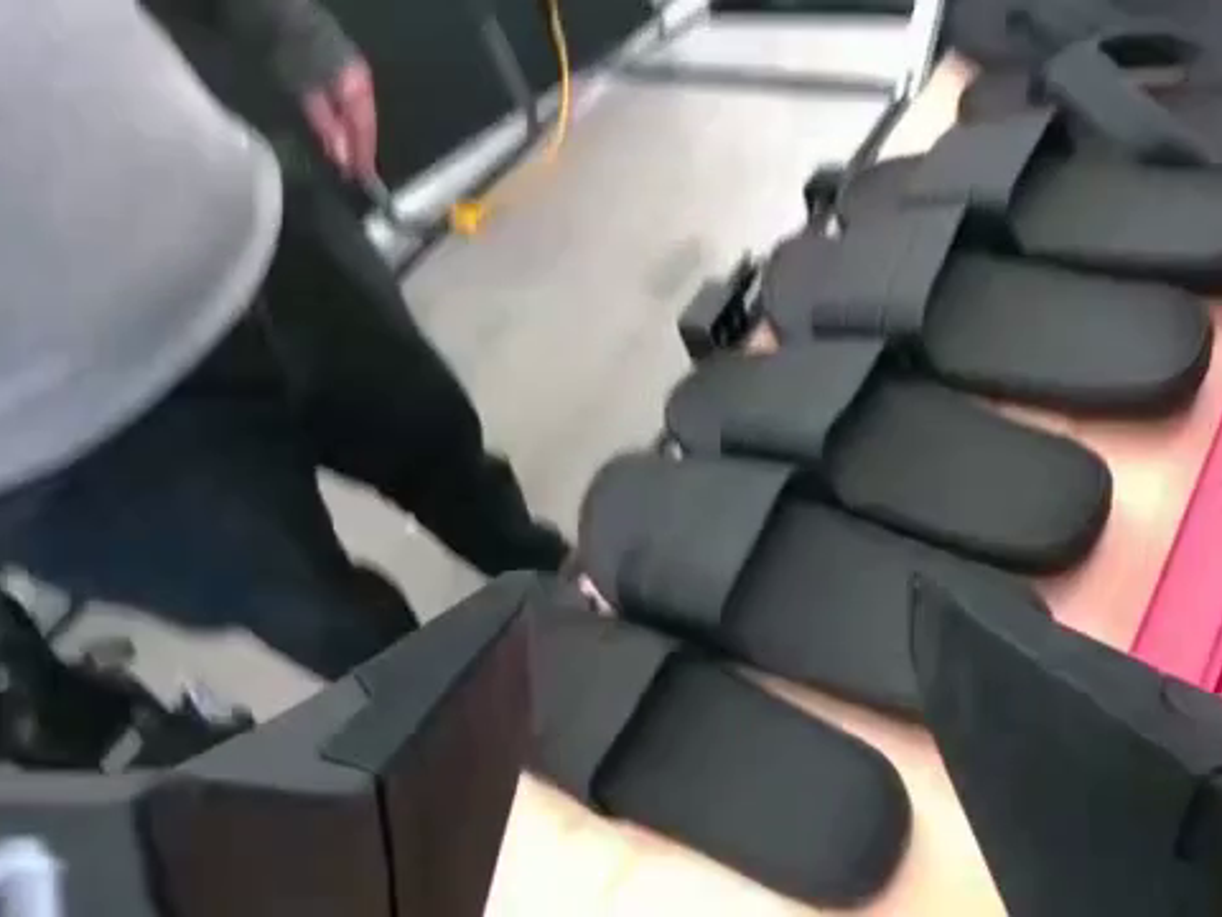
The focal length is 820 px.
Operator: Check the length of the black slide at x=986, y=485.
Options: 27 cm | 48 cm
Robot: 27 cm
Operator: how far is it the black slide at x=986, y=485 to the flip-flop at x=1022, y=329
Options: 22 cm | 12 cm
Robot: 12 cm
